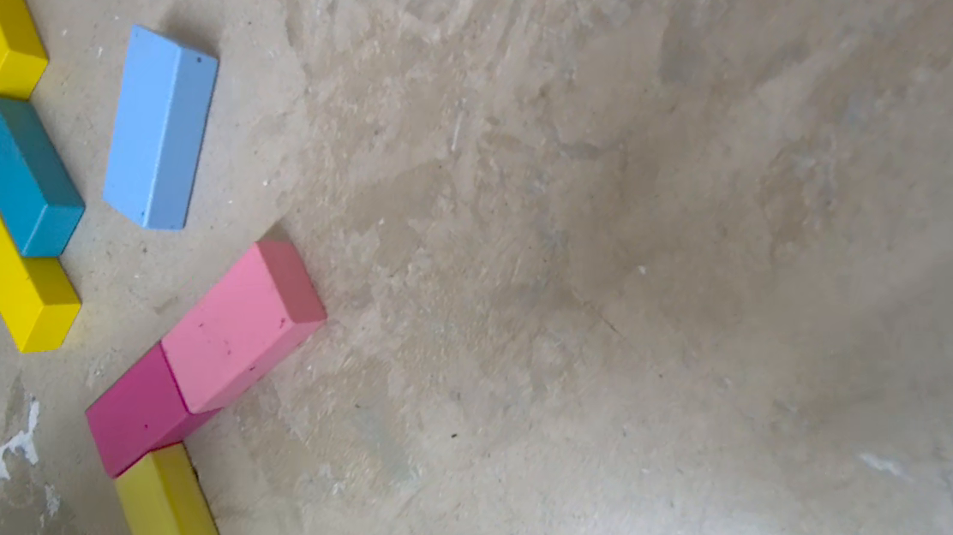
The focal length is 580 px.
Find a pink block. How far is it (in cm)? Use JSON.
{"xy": [260, 312], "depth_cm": 18.2}
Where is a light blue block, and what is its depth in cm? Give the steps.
Position in the image: (170, 76)
Endpoints: (137, 223), (176, 43)
Apparent size = √((176 − 137)² + (223 − 43)²) = 184 px
Physical size ≈ 5.9 cm
Depth = focal length × physical size ÷ apparent size = 580 × 5.9 ÷ 184 = 18.6 cm
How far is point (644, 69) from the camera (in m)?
0.139
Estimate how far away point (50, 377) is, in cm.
27.0
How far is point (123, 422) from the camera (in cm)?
21.9
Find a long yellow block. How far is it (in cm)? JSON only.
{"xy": [164, 504], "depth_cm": 21.4}
